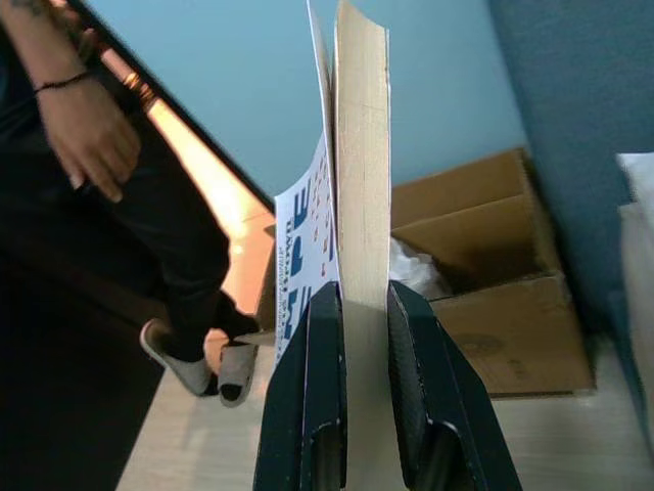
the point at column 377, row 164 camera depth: 11.8 centimeters
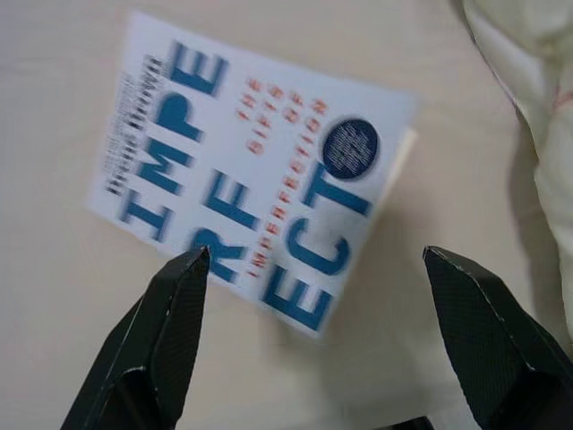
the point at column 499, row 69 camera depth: 19.5 centimeters
